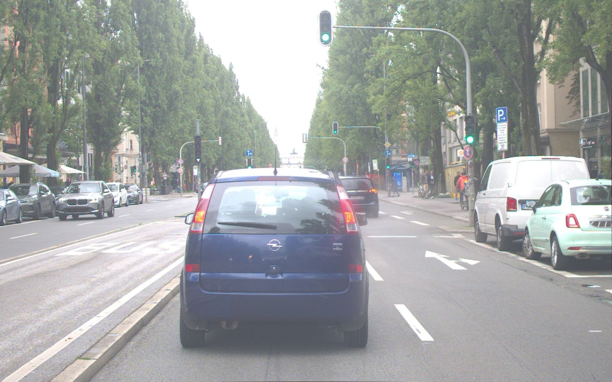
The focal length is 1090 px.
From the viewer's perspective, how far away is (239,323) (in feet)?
29.5

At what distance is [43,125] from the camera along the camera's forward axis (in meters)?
68.5

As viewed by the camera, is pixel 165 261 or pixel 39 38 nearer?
pixel 165 261

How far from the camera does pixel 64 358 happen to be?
341 inches

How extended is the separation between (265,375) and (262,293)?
732 mm

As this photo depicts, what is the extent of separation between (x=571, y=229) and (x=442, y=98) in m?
43.8

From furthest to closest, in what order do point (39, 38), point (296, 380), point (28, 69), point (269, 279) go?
point (28, 69) > point (39, 38) > point (269, 279) > point (296, 380)

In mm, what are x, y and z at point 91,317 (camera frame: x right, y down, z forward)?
(-2179, 1324, 11168)

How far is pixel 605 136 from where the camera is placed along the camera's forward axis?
197 ft

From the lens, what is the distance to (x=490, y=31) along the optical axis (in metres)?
49.5

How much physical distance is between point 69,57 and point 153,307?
2599 inches

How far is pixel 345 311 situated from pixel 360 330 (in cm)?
26

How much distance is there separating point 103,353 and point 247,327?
1.21 m

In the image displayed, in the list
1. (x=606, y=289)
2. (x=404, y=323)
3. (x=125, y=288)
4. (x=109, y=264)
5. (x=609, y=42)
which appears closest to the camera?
(x=404, y=323)

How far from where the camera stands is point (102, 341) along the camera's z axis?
375 inches

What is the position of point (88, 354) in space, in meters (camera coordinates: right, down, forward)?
(-1.77, 1.36, 8.98)

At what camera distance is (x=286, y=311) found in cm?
894

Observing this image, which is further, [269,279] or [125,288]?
[125,288]

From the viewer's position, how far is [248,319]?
28.3 feet

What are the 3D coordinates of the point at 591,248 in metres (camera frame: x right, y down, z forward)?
(4.56, 0.96, 17.30)

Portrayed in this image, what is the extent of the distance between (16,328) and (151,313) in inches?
63.4

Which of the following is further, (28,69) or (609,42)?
(28,69)

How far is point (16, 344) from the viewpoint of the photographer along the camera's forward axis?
9371 mm
